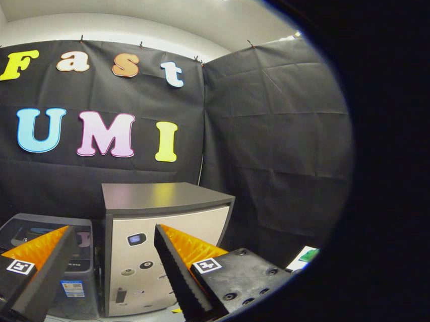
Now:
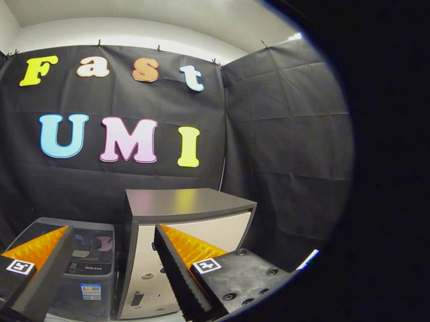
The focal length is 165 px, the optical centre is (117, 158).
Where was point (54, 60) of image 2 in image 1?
[35, 54]
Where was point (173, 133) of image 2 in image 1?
[150, 128]
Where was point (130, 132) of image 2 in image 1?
[107, 127]
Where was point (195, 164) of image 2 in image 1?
[173, 158]
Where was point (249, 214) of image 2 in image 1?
[227, 208]
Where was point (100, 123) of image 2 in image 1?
[77, 117]
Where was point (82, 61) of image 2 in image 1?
[63, 55]
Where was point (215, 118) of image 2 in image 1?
[193, 114]
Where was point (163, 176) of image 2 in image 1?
[140, 170]
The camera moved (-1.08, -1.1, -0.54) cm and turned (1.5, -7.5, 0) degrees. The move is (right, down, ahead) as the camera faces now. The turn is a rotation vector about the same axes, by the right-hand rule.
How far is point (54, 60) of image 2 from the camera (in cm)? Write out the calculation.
Match in image 1: (35, 54)
Lens distortion: too large to triangulate
Depth by eye ~ 99.2 cm
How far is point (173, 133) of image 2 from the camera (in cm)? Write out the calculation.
Match in image 1: (150, 128)
Lens distortion: too large to triangulate
Depth by eye ~ 103.2 cm
